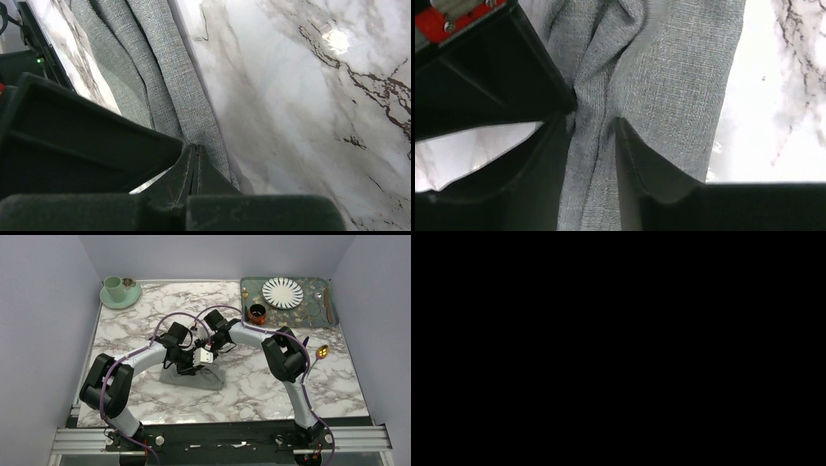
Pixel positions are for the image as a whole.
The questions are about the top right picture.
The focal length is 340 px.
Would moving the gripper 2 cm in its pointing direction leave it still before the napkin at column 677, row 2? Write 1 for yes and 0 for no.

1

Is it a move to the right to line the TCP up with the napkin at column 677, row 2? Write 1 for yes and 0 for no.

1

